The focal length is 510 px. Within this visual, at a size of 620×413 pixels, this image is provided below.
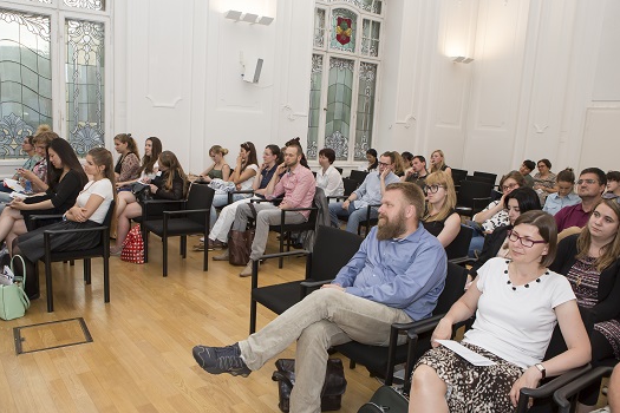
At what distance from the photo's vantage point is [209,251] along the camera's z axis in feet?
18.8

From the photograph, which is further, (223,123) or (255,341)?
(223,123)

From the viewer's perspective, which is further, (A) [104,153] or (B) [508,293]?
(A) [104,153]

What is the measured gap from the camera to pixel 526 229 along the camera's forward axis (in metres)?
2.27

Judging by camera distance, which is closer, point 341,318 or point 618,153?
point 341,318

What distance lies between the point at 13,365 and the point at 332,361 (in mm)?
1938

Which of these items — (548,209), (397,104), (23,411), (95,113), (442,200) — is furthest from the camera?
(397,104)

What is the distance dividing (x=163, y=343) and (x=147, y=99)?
14.8 ft

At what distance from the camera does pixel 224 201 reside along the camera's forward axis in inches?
240

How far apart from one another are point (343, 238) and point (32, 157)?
15.0ft

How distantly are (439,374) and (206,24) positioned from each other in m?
6.50

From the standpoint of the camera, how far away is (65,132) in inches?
266

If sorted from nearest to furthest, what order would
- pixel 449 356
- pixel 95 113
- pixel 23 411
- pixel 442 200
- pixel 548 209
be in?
1. pixel 449 356
2. pixel 23 411
3. pixel 442 200
4. pixel 548 209
5. pixel 95 113

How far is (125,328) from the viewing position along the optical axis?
142 inches

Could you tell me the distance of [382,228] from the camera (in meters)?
2.74

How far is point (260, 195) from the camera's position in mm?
6033

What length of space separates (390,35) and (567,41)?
2.96 m

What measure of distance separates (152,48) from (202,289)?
3.98 metres

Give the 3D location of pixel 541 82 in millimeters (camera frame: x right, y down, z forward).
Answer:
(4027, -2167, 8936)

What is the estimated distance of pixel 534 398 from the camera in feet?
6.18

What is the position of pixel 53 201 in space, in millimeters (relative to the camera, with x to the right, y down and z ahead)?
(-2128, -44, 4145)

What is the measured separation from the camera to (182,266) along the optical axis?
5205 mm

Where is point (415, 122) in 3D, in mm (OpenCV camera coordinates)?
(1988, -1598, 9650)
